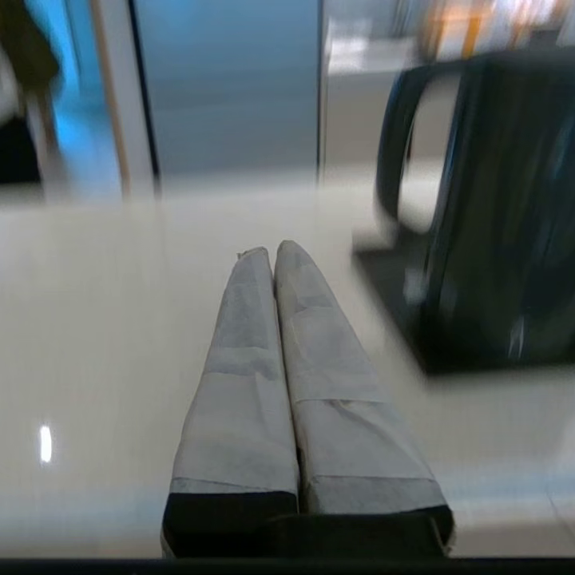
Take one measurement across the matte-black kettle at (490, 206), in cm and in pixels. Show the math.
Actual size: about 24.0 cm
Endpoints: (442, 342), (548, 48)
Size in pixels = sqrt((548 - 442)^2 + (342 - 48)^2) = 313 px
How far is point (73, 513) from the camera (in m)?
0.36
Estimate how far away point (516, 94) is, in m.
0.34
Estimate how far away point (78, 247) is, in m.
0.71
